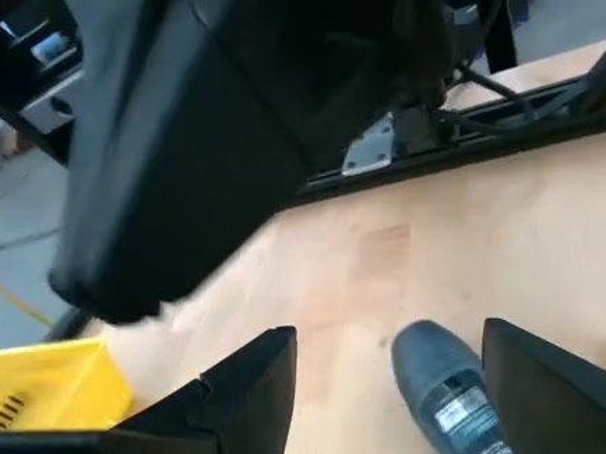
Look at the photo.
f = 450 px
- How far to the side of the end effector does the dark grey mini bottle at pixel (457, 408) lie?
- right 41 mm
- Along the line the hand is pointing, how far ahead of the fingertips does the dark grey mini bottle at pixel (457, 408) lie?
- 73 mm
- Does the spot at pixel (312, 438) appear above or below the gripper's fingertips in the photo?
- below
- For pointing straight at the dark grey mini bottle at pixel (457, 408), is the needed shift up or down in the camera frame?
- down
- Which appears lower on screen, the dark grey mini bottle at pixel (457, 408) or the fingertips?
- the dark grey mini bottle at pixel (457, 408)
